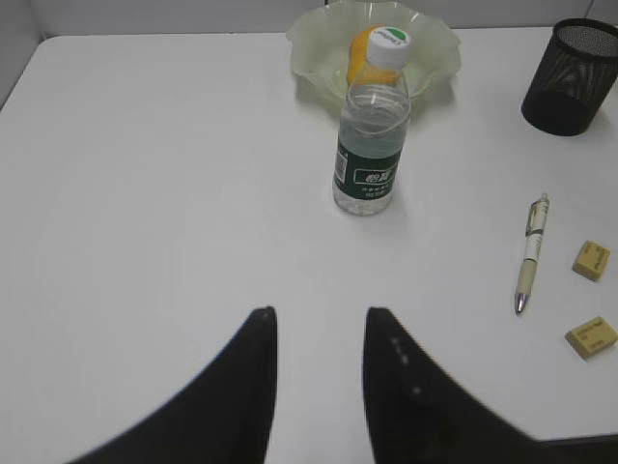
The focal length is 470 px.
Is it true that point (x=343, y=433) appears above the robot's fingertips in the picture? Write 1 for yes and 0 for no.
0.
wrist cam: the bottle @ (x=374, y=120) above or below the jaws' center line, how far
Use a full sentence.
In the gripper frame, the vertical correction needed to align with the bottle @ (x=374, y=120) is 11 mm up.
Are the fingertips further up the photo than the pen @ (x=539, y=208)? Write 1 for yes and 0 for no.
0.
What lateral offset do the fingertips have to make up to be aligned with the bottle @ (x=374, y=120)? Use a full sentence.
To be in line with the bottle @ (x=374, y=120), the fingertips should slide 46 mm right.
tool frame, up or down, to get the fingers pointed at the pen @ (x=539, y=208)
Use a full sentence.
To aim directly at the pen @ (x=539, y=208), the end effector must shift, in its own frame, down.
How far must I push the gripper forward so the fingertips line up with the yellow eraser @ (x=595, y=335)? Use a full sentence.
The forward distance from the fingertips along the approach axis to the yellow eraser @ (x=595, y=335) is 208 mm.
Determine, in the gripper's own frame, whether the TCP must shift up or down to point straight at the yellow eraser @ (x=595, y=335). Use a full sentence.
To aim directly at the yellow eraser @ (x=595, y=335), the end effector must shift, in its own frame, down.
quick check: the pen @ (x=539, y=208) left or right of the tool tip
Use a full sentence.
The lateral correction needed for the pen @ (x=539, y=208) is to the right.
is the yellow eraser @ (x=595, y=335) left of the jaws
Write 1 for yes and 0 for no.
0
